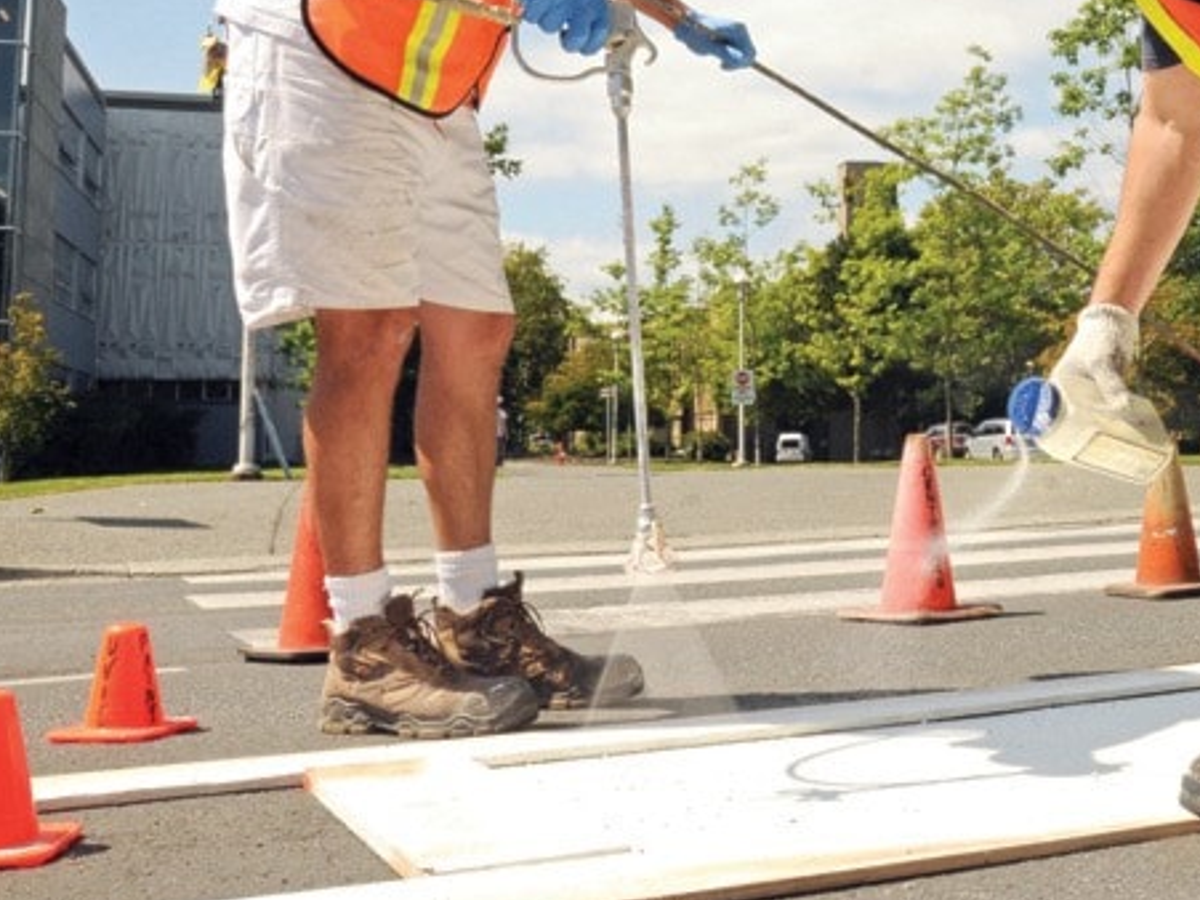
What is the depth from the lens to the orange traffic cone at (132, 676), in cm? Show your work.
Edge pixels: (52, 731), (197, 731)
Actual size across the line of sight ≈ 29.0 cm
Size in the image = 197 - 52 = 145 px
Focal length ≈ 1690 px
Distance from the camera = focal length * actual size / size in the image = 1690 * 29.0 / 145 = 338.0 cm
